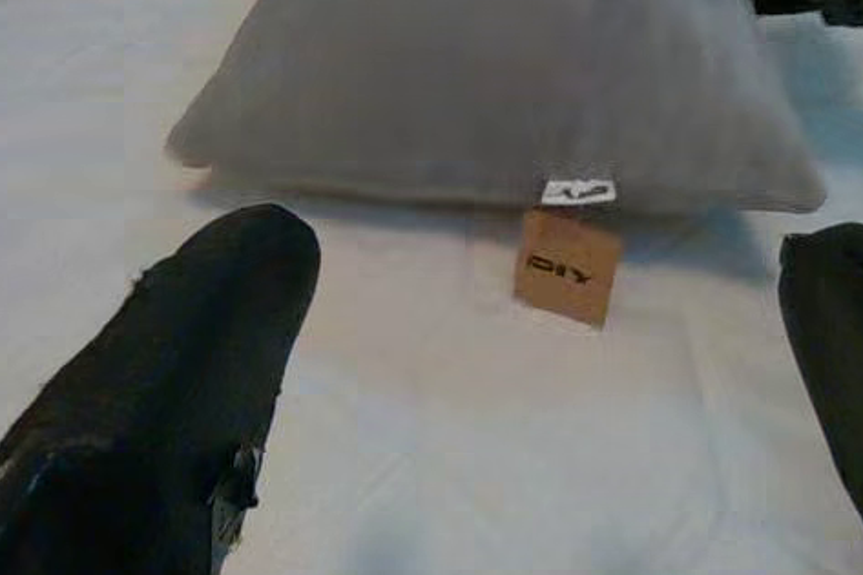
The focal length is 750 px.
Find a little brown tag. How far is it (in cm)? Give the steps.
Pixel: (566, 271)
Edge pixels: (519, 255), (614, 274)
Apparent size = √((614 − 519)² + (274 − 255)²) = 97 px
Actual size ≈ 4.1 cm
Distance = focal length × actual size ÷ apparent size = 750 × 4.1 ÷ 97 = 31.7 cm
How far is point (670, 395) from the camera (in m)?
0.296
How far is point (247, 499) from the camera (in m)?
0.079
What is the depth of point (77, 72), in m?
0.426
